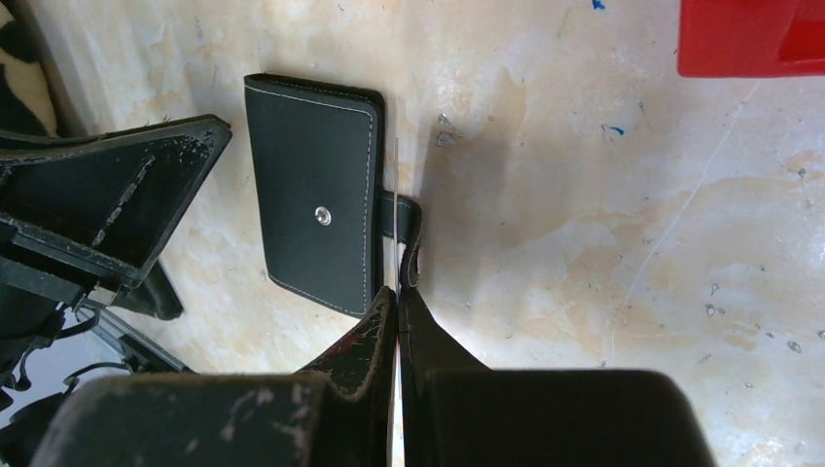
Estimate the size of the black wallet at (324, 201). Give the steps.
Real size ~ 10.8 cm
Endpoints: (313, 82), (335, 310)
Size in the image = sqrt((335 - 313)**2 + (310 - 82)**2) = 229 px
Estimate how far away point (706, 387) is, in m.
0.134
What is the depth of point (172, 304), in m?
0.381
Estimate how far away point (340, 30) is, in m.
0.165
